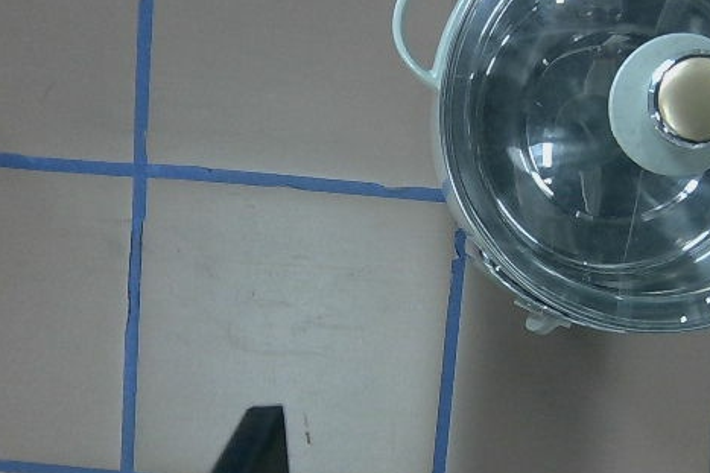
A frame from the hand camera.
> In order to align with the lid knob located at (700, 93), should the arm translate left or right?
right
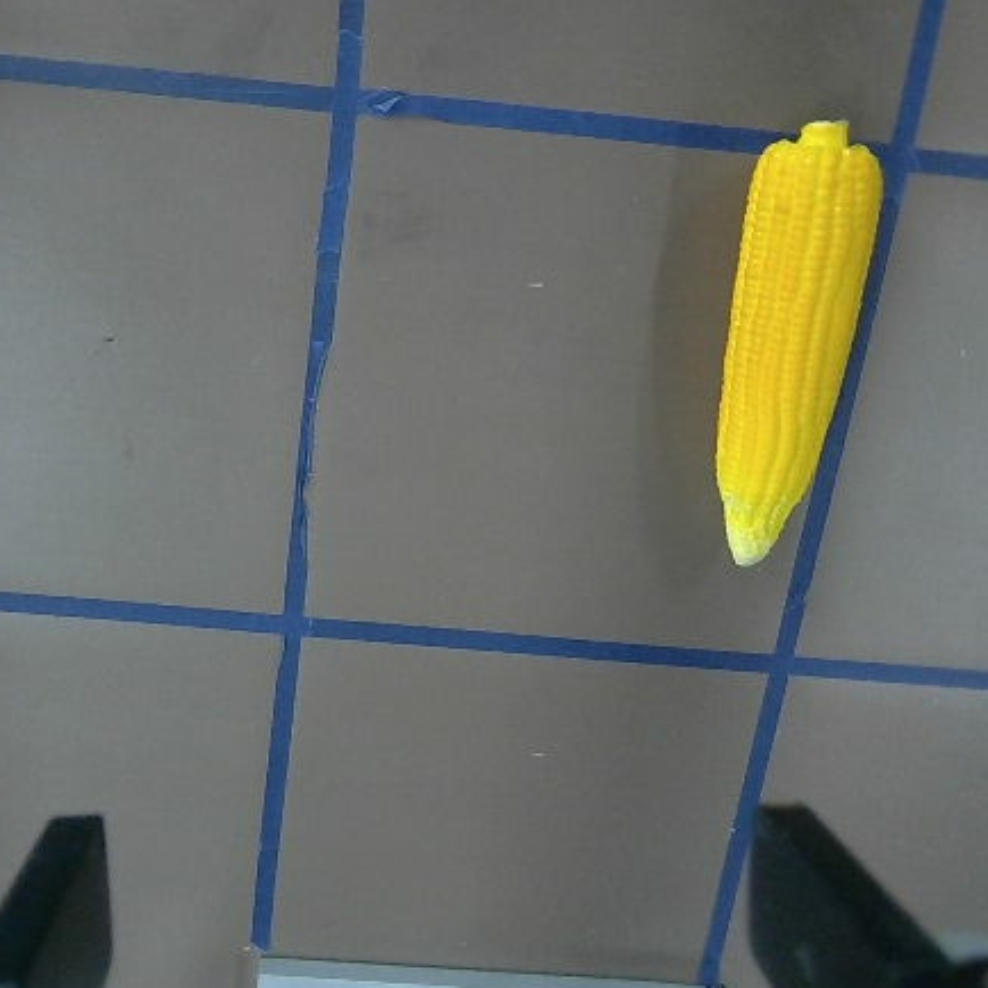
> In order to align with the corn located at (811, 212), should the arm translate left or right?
right
